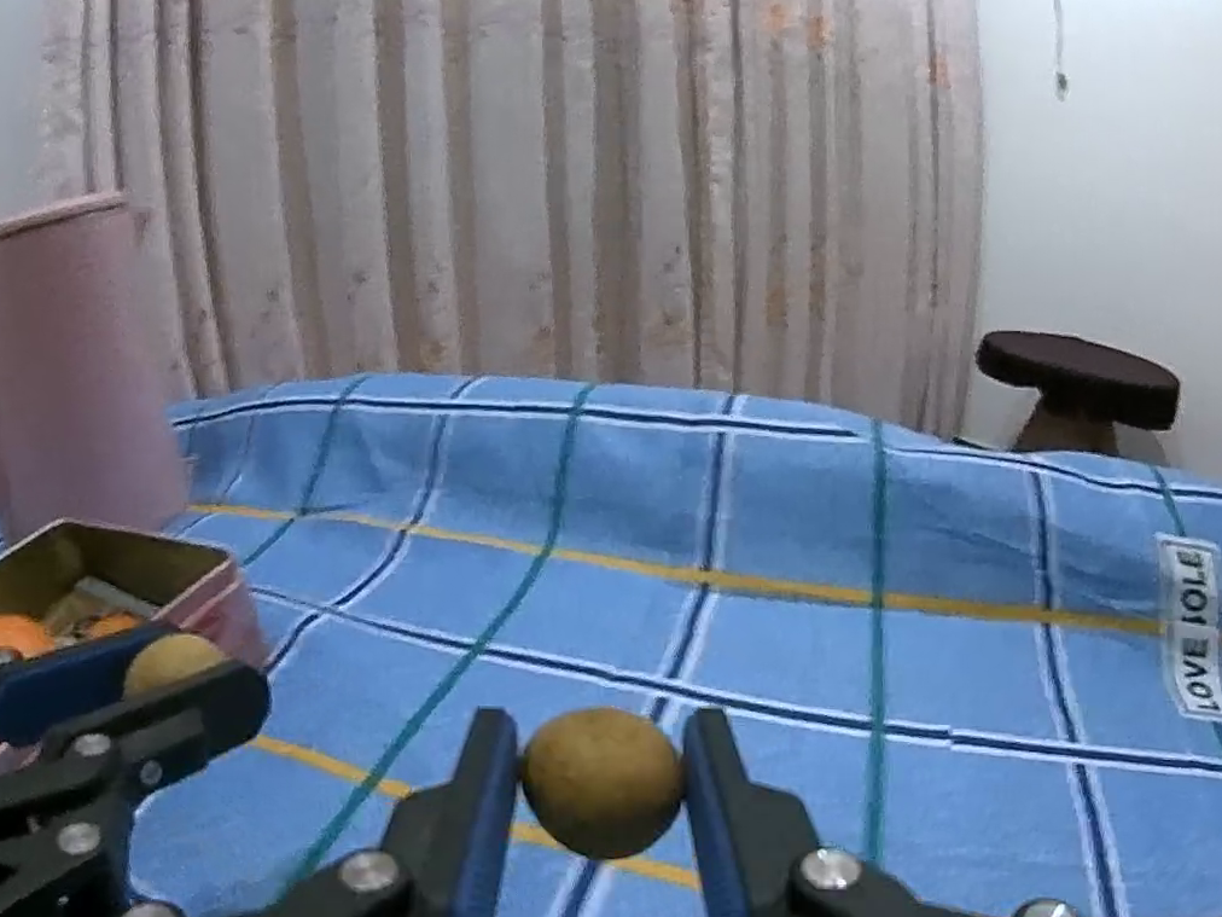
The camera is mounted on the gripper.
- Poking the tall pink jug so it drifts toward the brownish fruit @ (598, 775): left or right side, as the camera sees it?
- Left.
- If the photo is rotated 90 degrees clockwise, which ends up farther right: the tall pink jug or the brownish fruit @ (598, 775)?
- The tall pink jug.
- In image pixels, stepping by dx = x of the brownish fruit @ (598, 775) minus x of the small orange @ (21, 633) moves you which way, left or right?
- Right.
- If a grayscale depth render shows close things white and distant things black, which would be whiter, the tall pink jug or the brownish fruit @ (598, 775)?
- The brownish fruit.
